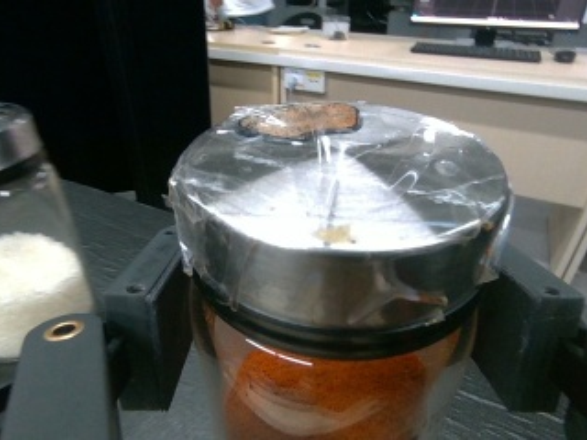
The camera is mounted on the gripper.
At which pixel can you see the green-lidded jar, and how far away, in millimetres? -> green-lidded jar not found
